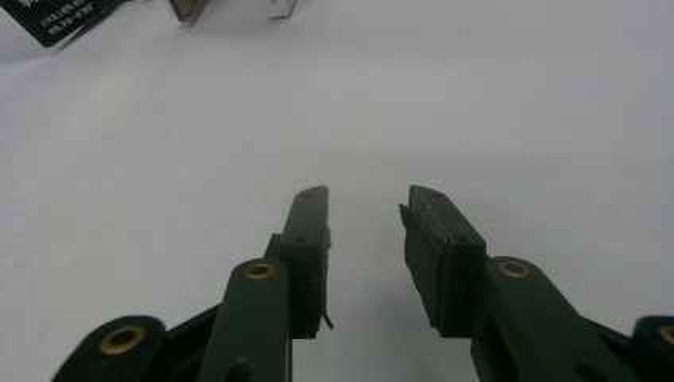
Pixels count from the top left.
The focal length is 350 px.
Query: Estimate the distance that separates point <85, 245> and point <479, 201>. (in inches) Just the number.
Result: 7.0
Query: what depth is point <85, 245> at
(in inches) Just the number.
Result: 6.4
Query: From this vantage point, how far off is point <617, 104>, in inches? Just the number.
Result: 5.9
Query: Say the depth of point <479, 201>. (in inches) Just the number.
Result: 5.4
